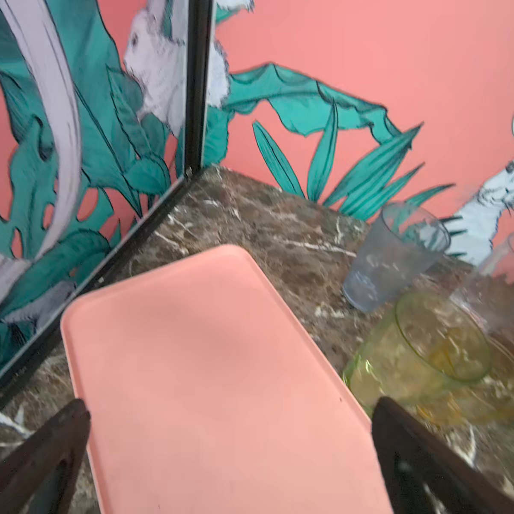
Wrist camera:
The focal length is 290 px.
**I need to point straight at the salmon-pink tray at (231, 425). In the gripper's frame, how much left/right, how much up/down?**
Right by 8 millimeters, down by 211 millimeters.

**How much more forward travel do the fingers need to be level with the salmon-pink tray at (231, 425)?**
137 millimeters.

